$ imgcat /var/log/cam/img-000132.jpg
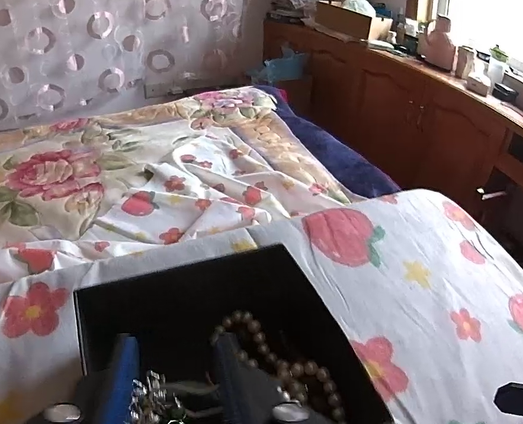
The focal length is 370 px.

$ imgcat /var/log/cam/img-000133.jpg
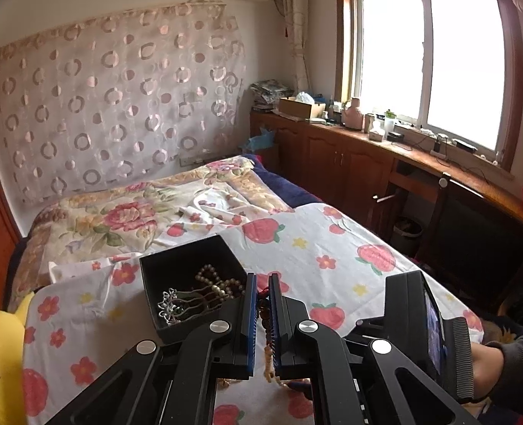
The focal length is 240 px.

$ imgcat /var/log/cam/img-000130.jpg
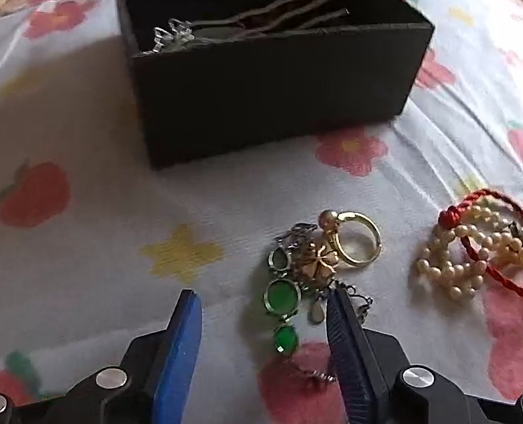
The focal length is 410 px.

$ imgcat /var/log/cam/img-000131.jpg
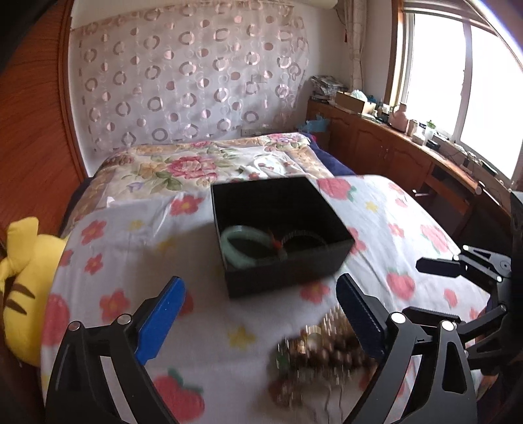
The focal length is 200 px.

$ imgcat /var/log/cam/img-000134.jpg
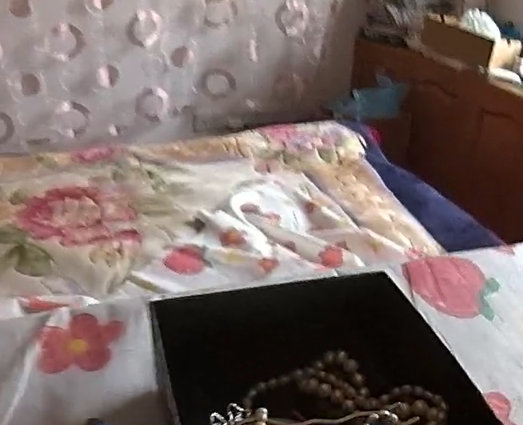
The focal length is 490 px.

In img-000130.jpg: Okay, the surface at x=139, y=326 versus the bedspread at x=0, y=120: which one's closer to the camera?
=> Looks like the surface at x=139, y=326.
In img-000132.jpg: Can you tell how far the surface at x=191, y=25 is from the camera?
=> It's about 1.78 meters away.
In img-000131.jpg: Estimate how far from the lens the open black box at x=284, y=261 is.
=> It's 0.16 meters away.
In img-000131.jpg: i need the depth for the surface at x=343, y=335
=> About 0.16 meters.
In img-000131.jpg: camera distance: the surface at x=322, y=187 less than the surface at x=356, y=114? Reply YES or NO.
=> YES
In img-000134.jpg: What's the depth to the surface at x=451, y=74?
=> 1.67 meters, roughly.
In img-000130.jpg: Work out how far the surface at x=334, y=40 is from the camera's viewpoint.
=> Close to 0.14 meters.
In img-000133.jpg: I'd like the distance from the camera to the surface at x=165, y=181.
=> Roughly 1.30 meters from the viewpoint.
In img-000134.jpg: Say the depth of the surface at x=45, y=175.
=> Maybe 1.13 meters.
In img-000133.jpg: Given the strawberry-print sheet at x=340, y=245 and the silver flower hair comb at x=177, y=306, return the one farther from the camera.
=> It's the strawberry-print sheet.
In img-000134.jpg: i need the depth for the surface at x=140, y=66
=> 1.89 meters.
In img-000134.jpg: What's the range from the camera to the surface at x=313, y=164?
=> Approximately 1.24 meters.
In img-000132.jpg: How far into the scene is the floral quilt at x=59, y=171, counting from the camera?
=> 0.86 meters.
